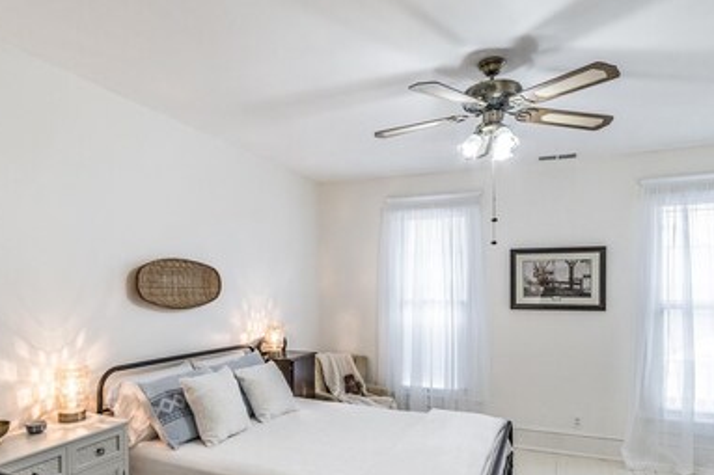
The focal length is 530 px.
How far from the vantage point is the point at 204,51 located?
2.61 m

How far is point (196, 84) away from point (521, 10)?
5.61ft

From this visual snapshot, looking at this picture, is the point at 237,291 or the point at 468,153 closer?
the point at 468,153

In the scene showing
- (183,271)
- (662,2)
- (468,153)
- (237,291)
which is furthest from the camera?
(237,291)

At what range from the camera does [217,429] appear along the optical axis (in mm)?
2899

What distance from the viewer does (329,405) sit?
388 cm

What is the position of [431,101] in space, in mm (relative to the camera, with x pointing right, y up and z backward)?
(432, 811, -3368)

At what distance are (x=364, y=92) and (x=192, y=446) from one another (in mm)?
2243

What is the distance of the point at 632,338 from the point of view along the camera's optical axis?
15.6 ft

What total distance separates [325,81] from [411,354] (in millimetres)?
3109

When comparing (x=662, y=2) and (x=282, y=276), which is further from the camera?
(x=282, y=276)

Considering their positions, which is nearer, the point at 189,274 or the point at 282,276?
the point at 189,274

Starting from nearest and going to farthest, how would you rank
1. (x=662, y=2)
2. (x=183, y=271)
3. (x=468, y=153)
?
(x=662, y=2), (x=468, y=153), (x=183, y=271)

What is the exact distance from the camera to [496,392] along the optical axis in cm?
506

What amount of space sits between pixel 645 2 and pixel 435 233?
3.11m

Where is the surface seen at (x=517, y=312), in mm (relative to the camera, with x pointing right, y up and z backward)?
(1459, -710, -5081)

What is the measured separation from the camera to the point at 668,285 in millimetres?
4634

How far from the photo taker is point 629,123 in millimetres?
4028

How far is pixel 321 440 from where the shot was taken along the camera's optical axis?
2.99 m

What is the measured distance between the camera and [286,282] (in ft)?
16.5

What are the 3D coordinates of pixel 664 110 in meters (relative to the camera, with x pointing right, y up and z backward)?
(1.96, 0.80, -3.76)

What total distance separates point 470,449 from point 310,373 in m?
2.12

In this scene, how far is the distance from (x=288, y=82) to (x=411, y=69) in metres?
0.67
